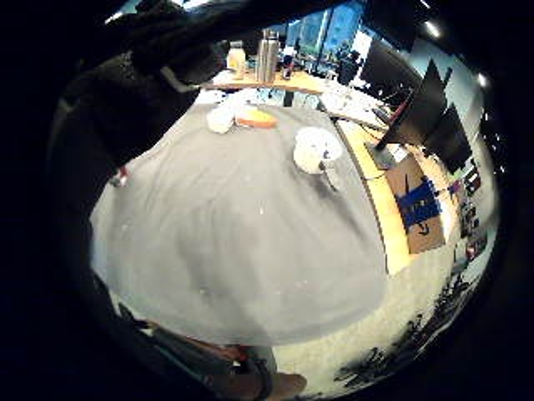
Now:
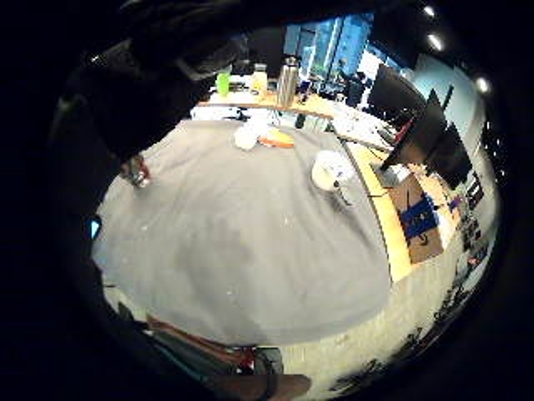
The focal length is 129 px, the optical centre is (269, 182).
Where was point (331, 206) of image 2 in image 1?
[316, 191]
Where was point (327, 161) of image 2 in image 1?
[312, 139]
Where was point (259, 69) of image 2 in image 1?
[235, 46]
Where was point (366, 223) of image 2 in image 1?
[357, 209]
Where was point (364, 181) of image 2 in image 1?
[357, 162]
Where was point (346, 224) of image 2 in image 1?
[334, 212]
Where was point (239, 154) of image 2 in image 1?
[213, 138]
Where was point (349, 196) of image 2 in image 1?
[336, 179]
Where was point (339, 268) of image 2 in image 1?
[326, 261]
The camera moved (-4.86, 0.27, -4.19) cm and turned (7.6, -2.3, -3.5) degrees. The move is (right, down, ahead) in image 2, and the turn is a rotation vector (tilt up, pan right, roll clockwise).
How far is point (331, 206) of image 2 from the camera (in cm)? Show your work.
In image 1: (316, 191)
Lens distortion: small
Without the rotation = (316, 191) rotated by (-7.6, 2.3, 3.5) degrees = (322, 212)
Parallax in x = 322 − 331 = -9 px, too small to triangulate
Depth by eye ≈ 37.1 cm
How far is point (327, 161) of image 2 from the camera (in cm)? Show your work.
In image 1: (312, 139)
Lens distortion: small
Without the rotation = (312, 139) rotated by (-7.6, 2.3, 3.5) degrees = (318, 160)
Parallax in x = 318 − 327 = -9 px, too small to triangulate
Depth by eye ≈ 36.9 cm
